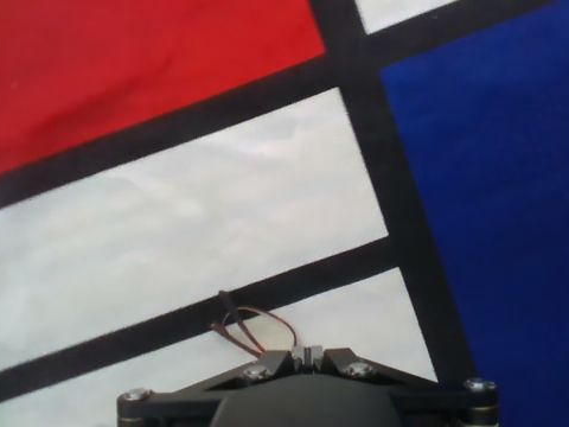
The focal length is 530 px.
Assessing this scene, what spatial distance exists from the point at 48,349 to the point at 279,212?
0.174 metres

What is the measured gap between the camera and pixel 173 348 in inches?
13.96

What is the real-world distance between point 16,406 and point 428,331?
27.5 centimetres

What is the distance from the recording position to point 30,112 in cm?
33.3

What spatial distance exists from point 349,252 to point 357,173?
1.97 inches

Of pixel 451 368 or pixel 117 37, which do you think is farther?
pixel 451 368

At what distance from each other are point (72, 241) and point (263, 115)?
0.143 metres

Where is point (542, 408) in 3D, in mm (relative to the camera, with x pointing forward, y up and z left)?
(349, -130, -171)

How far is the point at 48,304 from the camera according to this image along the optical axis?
35.3 cm

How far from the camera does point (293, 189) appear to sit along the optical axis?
1.093 feet

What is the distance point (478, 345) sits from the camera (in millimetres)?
344

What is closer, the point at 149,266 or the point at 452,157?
the point at 452,157

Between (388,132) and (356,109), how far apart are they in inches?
0.95

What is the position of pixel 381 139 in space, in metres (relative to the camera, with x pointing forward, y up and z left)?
(0.325, 0.046, -0.059)

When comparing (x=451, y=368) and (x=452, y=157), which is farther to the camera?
(x=451, y=368)

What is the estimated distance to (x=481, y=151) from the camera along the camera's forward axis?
0.323 m

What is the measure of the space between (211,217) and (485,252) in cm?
17.5

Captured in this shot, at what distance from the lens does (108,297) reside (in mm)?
351

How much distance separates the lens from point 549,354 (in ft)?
1.124

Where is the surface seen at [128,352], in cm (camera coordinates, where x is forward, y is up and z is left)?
(35.7, -9.0, 10.1)

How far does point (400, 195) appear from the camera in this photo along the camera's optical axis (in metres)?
0.330
